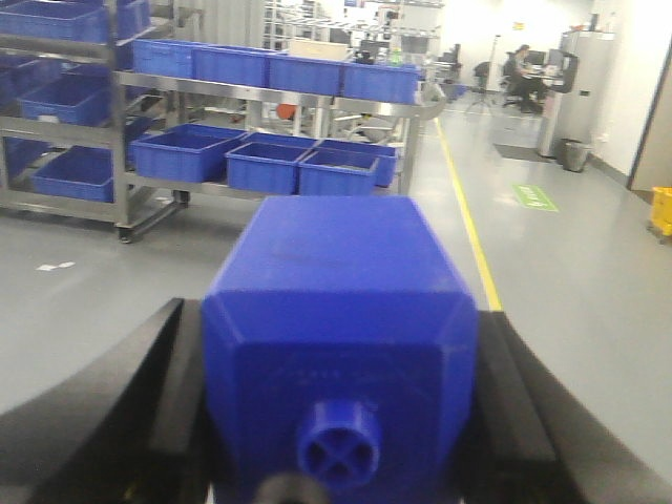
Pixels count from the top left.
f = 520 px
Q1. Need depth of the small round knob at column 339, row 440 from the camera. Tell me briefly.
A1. The small round knob at column 339, row 440 lies at roughly 7.7 centimetres from the camera.

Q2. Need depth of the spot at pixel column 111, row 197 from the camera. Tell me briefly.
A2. The spot at pixel column 111, row 197 lies at roughly 270.0 centimetres from the camera.

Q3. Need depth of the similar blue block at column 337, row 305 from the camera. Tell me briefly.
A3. The similar blue block at column 337, row 305 lies at roughly 7.9 centimetres from the camera.

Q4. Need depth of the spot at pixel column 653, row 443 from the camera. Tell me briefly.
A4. The spot at pixel column 653, row 443 lies at roughly 162.8 centimetres from the camera.

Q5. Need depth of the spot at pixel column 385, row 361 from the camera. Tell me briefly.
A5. The spot at pixel column 385, row 361 lies at roughly 7.6 centimetres from the camera.

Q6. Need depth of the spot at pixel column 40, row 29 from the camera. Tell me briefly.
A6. The spot at pixel column 40, row 29 lies at roughly 241.3 centimetres from the camera.

